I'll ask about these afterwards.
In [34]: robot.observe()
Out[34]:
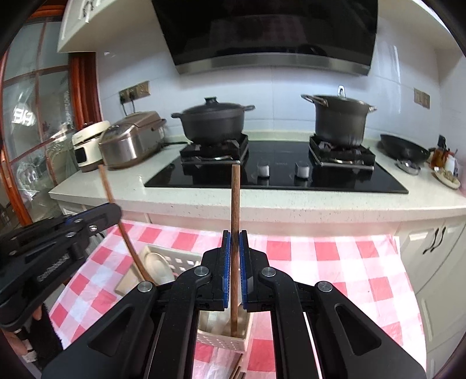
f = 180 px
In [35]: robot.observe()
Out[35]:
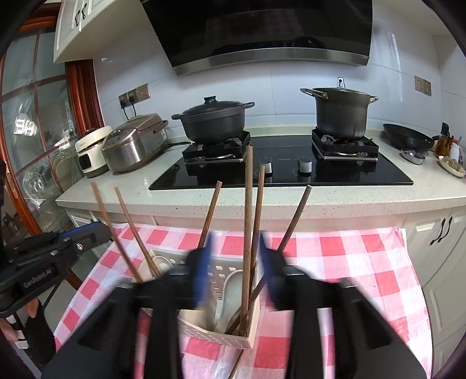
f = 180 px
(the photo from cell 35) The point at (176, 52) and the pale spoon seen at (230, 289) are 86.1 cm apart.
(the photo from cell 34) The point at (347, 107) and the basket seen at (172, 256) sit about 57.3 cm from each other.
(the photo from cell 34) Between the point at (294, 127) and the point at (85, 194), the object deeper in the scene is the point at (294, 127).
